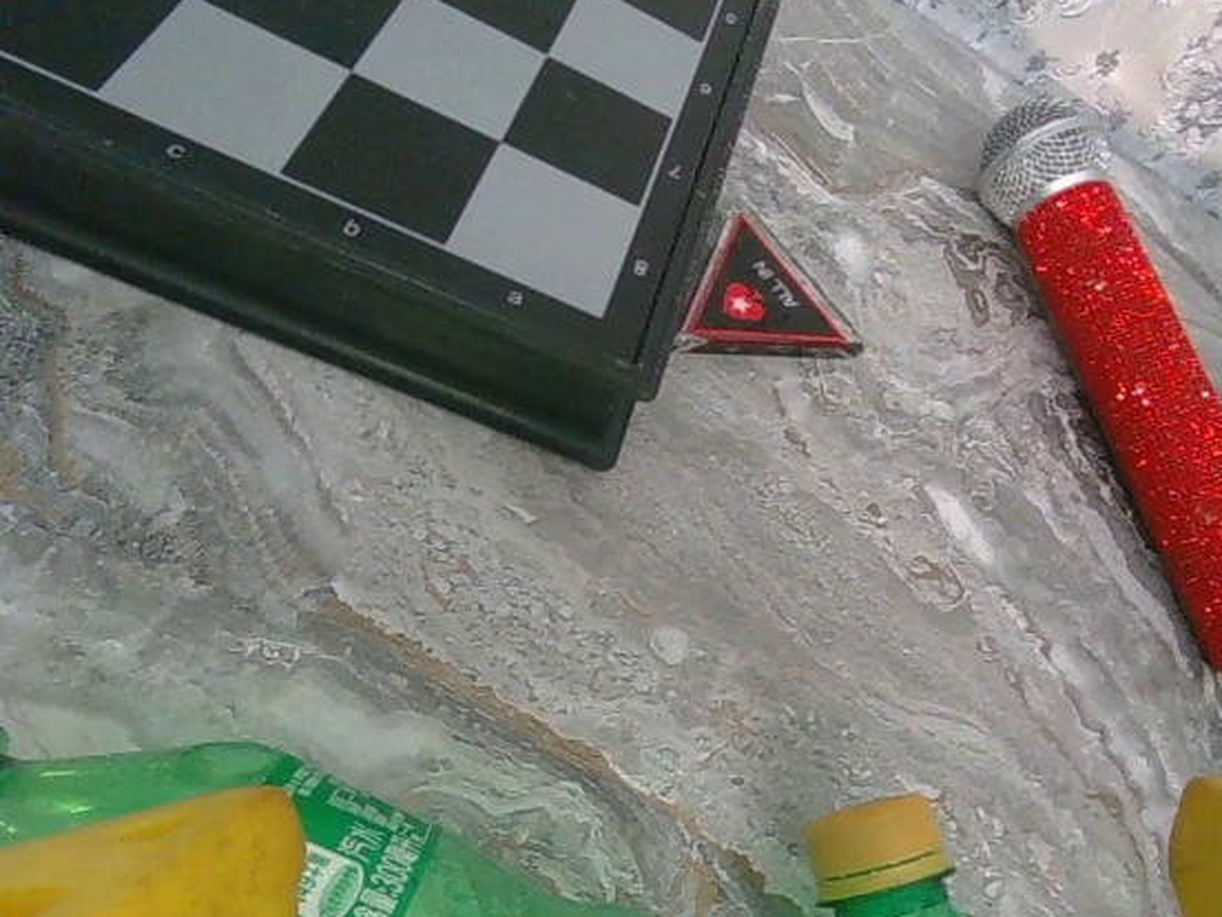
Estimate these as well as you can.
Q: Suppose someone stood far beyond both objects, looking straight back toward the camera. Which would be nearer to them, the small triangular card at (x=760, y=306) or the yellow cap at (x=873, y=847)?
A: the small triangular card
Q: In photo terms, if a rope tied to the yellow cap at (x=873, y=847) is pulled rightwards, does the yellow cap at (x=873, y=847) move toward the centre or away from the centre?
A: away from the centre
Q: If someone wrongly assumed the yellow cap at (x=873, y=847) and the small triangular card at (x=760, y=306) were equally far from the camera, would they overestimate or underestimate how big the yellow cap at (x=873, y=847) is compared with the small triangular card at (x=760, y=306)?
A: overestimate
